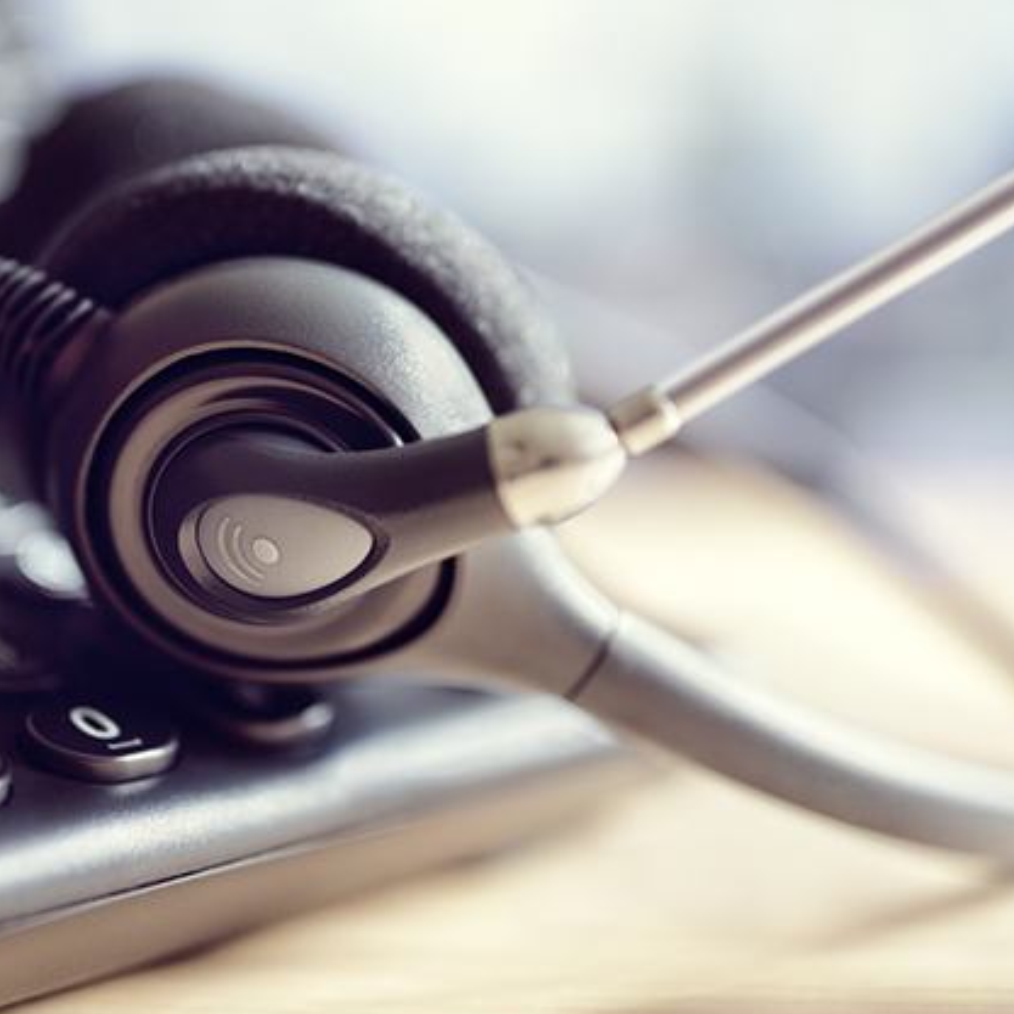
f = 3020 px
Question: What distance separates the microphone boom arm from the camera?
Answer: 27.1 cm

Question: From where this photo was taken, how far away is the headset ear cup at pixel (329, 234)?
Answer: 29.4 cm

